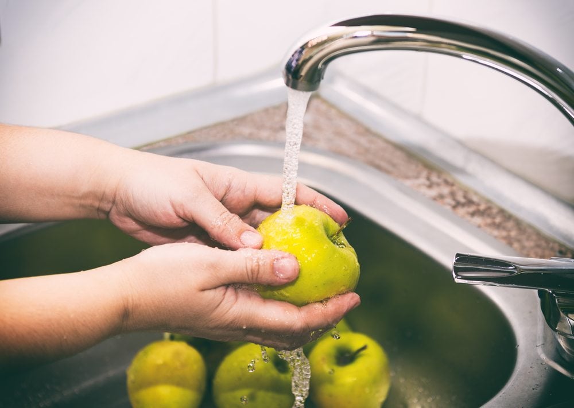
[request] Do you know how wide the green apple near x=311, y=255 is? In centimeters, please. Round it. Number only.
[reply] 7
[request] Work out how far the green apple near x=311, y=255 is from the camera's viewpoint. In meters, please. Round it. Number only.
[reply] 0.58
